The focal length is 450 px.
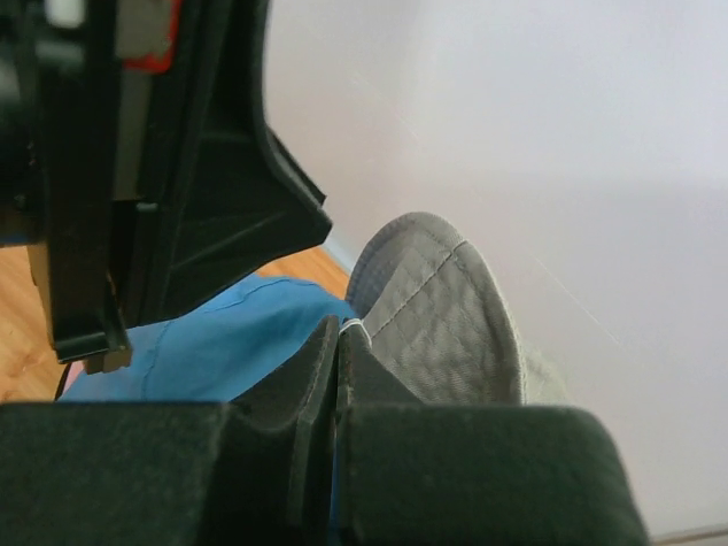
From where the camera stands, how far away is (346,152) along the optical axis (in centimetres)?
67.5

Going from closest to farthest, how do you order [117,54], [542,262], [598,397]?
[117,54]
[542,262]
[598,397]

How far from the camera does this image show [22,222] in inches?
3.39

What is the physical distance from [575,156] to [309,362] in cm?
54.8

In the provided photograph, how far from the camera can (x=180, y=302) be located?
0.137 meters

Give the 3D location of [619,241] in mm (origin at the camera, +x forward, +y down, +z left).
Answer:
(569, -40, -326)

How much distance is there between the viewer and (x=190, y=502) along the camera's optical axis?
0.030m

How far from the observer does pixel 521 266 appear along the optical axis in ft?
2.090

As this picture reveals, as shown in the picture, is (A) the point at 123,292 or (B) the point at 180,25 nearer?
(B) the point at 180,25

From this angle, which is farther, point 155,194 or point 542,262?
point 542,262

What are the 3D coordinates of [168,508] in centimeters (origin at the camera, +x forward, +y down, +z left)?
(2.9, 1.5, 1.3)

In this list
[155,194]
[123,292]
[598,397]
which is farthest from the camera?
[598,397]

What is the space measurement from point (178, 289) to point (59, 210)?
0.062 meters

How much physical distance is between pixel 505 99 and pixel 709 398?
487 mm

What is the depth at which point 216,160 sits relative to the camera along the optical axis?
109 millimetres

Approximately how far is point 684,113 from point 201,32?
573mm

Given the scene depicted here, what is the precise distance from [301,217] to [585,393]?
0.667 m

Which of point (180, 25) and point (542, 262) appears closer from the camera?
point (180, 25)

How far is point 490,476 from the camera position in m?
0.030

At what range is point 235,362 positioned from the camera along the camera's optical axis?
0.720 feet

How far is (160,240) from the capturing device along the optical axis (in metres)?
0.105

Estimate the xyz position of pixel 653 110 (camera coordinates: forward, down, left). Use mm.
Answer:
(494, -181, -323)

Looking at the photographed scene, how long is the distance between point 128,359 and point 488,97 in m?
0.553
